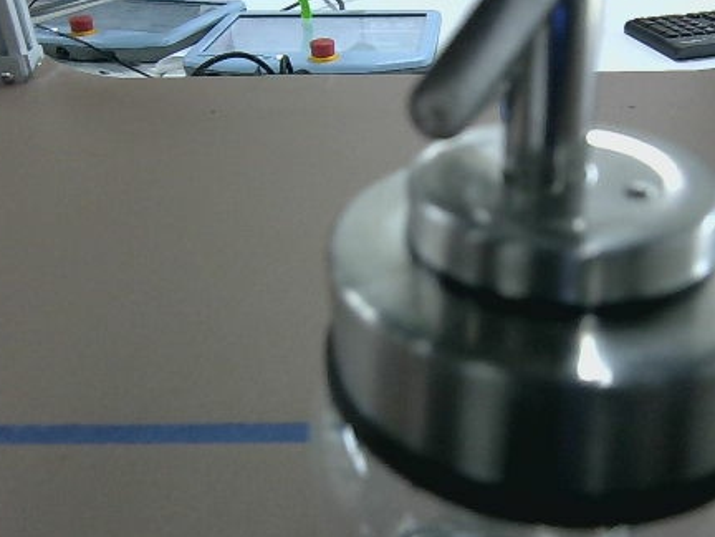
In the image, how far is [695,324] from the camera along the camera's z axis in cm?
22.9

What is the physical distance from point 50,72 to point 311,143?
9.99 inches

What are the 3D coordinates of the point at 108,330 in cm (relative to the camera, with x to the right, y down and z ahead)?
(-11.0, 2.8, 35.4)

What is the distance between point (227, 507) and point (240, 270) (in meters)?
0.15

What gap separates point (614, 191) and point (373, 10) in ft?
2.88

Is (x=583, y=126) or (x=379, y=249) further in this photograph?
(x=379, y=249)

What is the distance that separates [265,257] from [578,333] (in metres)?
0.21

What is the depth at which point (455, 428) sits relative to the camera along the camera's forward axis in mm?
216

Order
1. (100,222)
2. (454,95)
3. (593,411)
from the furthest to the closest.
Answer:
(100,222) → (593,411) → (454,95)

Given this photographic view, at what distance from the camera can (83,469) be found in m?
0.28

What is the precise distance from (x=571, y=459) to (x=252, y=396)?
14.2 cm

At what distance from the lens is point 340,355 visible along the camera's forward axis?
0.25 m

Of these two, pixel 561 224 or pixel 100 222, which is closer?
pixel 561 224

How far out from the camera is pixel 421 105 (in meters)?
0.19

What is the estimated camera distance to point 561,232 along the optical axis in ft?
0.72

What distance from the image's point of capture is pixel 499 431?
0.21 metres

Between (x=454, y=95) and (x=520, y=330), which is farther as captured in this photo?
(x=520, y=330)

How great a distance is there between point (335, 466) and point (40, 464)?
106 millimetres

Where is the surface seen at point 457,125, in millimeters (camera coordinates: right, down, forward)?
(24, -35, 183)

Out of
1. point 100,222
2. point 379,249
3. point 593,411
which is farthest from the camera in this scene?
point 100,222

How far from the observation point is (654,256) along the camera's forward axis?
225mm

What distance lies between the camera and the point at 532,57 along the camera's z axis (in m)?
0.19

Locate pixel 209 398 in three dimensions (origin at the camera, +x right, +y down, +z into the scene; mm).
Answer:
(-58, 51, 311)
